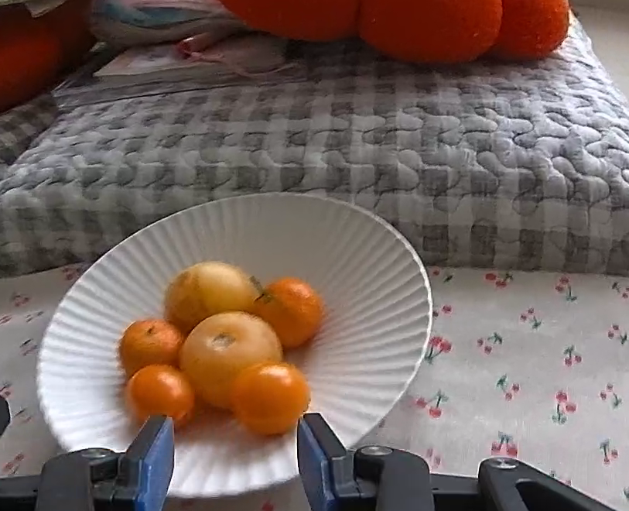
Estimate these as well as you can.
I want to know how far the white ribbed plate located at x=361, y=248 is from the camera. Roughly is fine.
=> 330 mm.
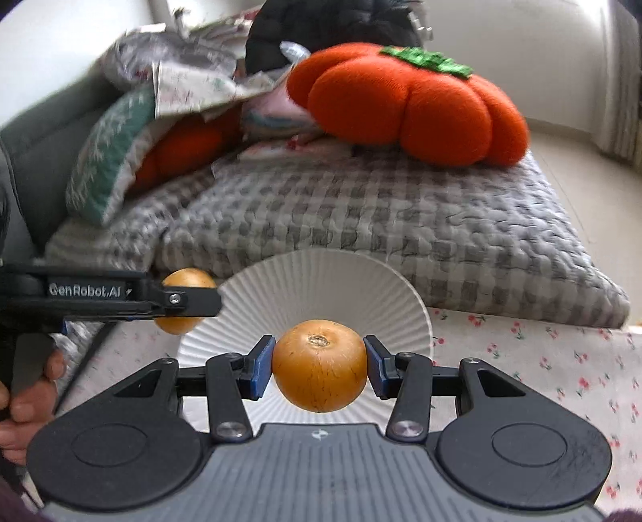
I want to know how far the grey checked quilt located at x=380, y=216 is from the camera. Roughly is fine.
=> 290 mm.
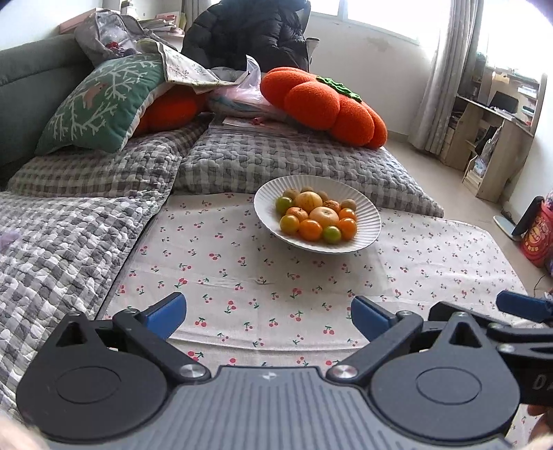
I want to know how far the white ribbed plate located at x=272, y=197 is from the camera. Roughly is fine.
=> 441 mm.
